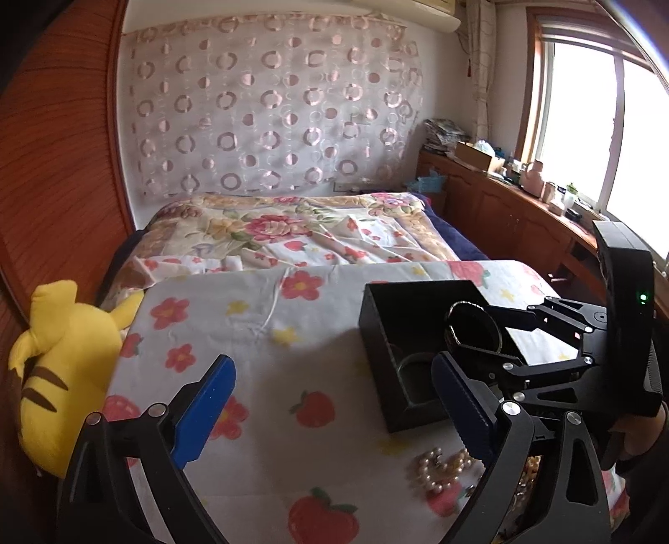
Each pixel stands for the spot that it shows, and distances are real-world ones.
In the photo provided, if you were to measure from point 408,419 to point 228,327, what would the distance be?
20.1 centimetres

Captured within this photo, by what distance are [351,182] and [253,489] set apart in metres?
2.14

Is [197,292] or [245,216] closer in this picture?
[197,292]

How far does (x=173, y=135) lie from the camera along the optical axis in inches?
54.04

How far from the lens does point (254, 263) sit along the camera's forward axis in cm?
79.2

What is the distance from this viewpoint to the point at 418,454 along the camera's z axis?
0.17 m

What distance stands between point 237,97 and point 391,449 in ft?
6.62

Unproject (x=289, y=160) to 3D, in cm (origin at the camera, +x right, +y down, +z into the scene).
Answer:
(-34.0, -95.3, 179.2)

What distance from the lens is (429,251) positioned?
0.95m

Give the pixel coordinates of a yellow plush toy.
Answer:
[59, 360]

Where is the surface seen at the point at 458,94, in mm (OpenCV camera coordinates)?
(1117, -1716, 1650)

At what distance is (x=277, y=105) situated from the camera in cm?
148.8

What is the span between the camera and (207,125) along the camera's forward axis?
4.680 ft

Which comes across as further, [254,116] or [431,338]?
[254,116]

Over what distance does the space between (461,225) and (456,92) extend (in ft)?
4.28

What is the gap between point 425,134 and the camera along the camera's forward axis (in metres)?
1.87

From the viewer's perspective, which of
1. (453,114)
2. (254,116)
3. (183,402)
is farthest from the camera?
(453,114)

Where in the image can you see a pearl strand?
(439, 471)

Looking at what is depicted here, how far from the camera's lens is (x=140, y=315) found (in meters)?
0.25
